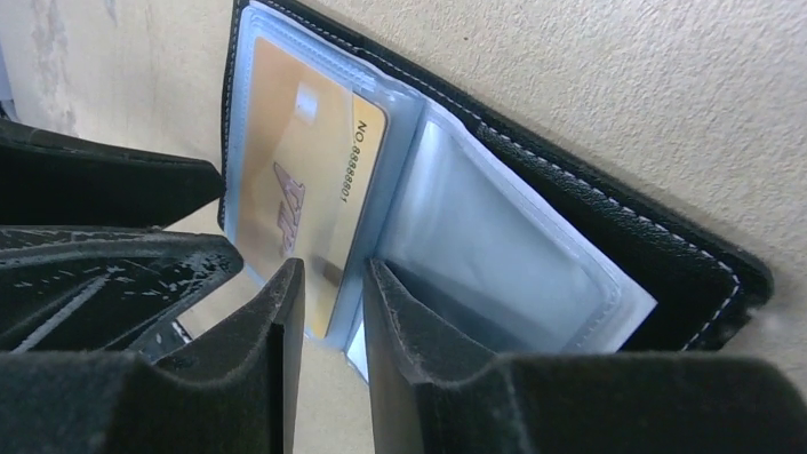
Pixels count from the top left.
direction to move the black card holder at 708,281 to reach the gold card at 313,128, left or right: left
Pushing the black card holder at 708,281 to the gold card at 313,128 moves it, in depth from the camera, farther
